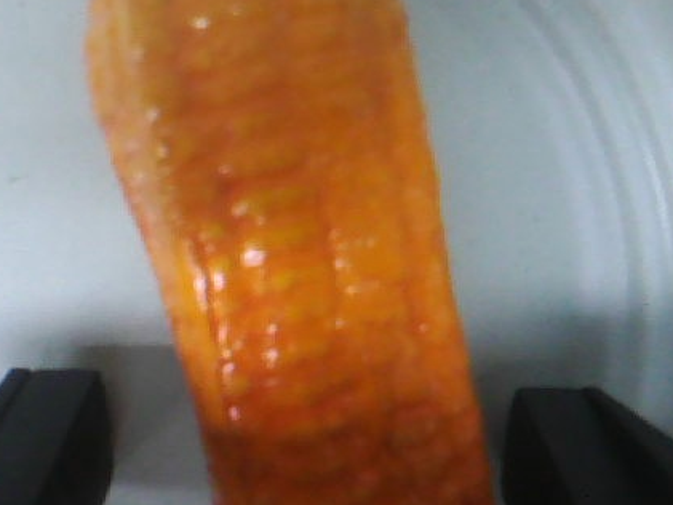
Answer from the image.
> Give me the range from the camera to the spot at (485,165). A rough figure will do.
Approximately 13 cm.
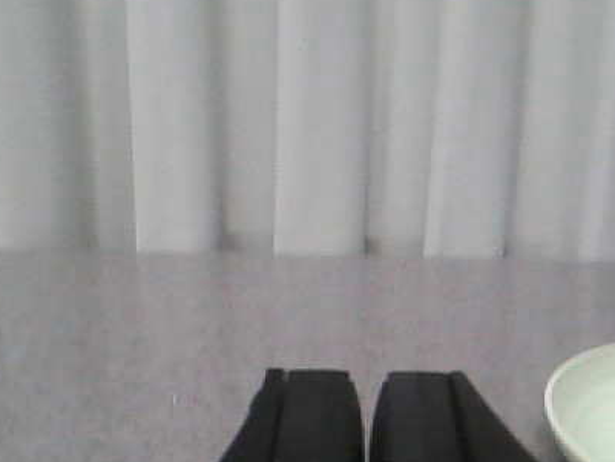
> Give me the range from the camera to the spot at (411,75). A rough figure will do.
Approximately 67 cm.
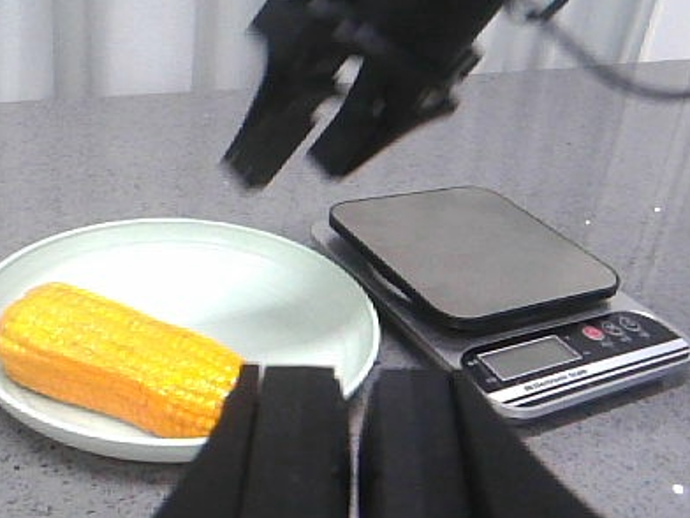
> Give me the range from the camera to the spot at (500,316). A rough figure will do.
Approximately 45 cm.
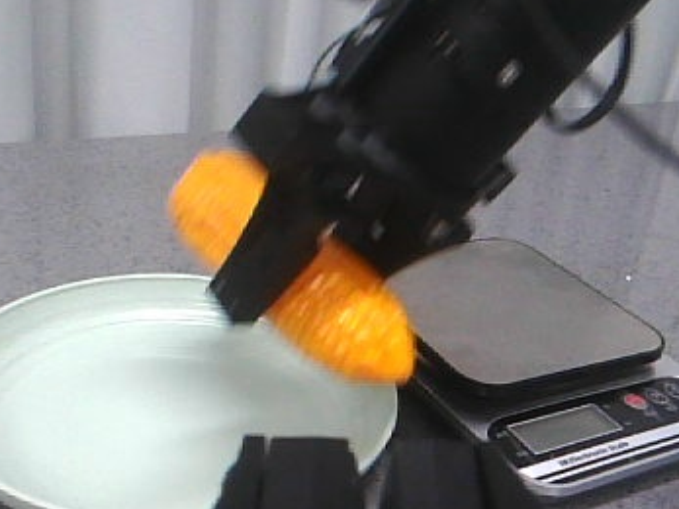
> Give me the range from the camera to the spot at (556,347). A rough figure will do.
Approximately 47 cm.
